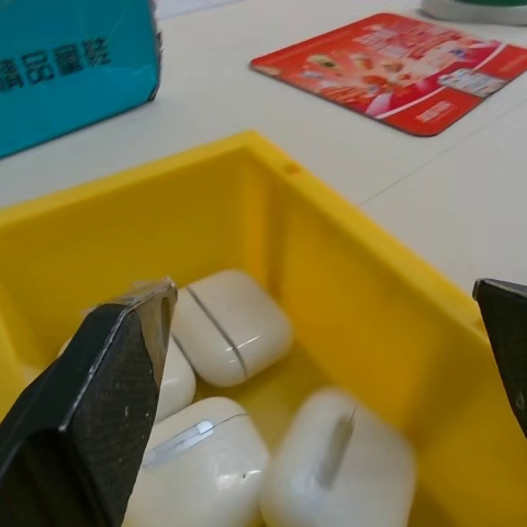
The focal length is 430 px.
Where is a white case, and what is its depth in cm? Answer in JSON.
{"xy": [340, 471], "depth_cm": 13.3}
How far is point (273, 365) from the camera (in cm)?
18.6
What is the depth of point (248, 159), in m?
0.18
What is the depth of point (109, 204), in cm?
15.8
